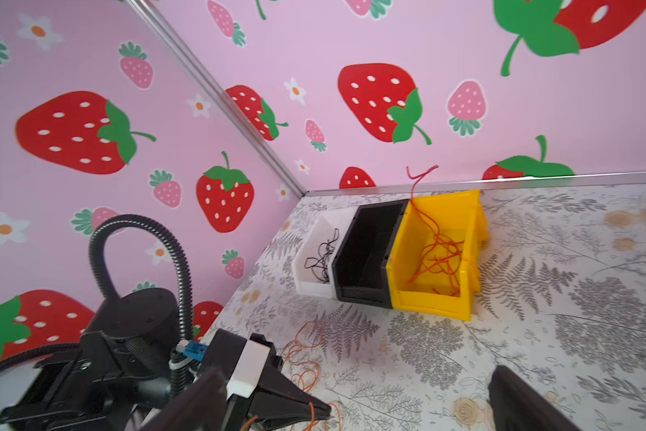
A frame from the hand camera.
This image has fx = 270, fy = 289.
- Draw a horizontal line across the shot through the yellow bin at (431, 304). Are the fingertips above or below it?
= below
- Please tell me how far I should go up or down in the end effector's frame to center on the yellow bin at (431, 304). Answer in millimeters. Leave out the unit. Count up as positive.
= -178
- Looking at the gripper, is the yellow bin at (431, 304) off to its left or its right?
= right
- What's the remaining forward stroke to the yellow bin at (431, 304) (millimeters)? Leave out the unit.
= 239
